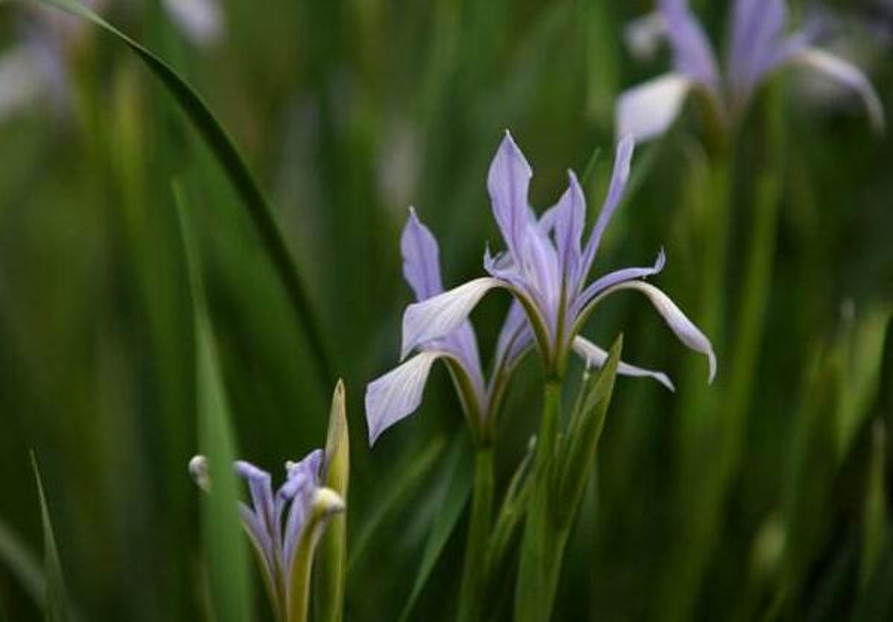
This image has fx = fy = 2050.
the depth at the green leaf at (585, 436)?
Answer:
Roughly 359 mm.
